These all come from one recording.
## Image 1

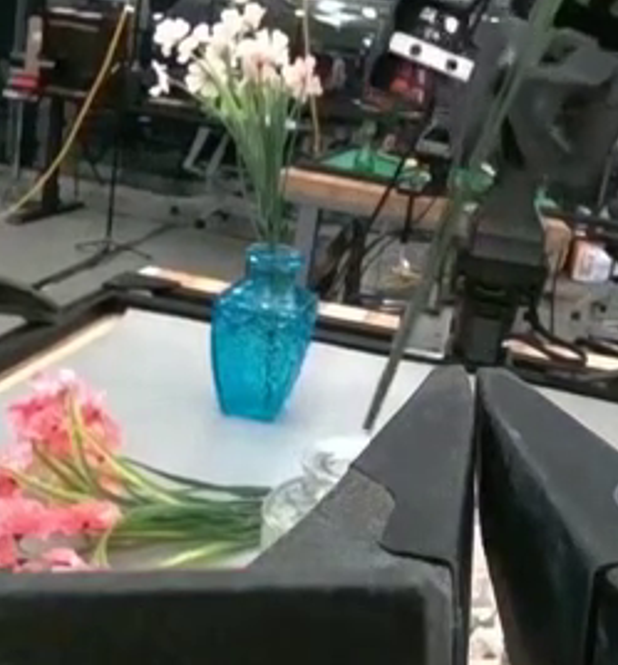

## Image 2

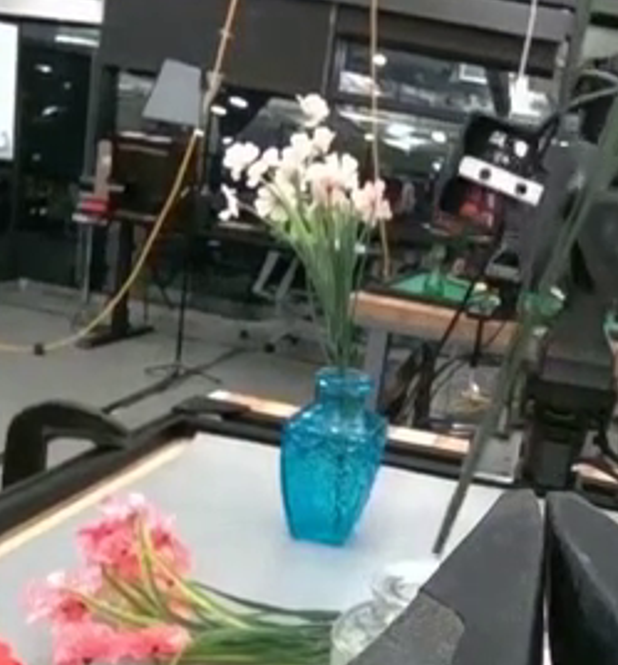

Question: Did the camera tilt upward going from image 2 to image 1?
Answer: no

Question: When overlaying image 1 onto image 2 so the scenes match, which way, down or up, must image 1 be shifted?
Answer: down

